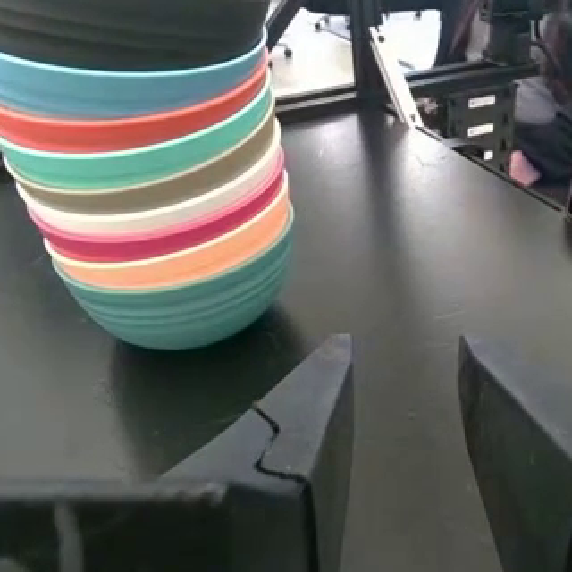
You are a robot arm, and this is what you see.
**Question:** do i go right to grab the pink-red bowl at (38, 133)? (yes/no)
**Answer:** no

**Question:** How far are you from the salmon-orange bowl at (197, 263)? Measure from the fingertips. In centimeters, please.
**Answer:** 22.9cm

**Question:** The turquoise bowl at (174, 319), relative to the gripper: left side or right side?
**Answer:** left

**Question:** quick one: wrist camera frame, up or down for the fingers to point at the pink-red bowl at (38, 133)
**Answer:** up

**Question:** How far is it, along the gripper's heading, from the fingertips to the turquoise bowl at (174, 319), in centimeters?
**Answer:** 20.7cm

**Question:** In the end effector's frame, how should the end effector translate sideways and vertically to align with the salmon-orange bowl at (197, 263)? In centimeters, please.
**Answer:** 9.7cm left, 5.3cm down

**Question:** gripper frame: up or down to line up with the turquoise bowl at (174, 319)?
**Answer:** down

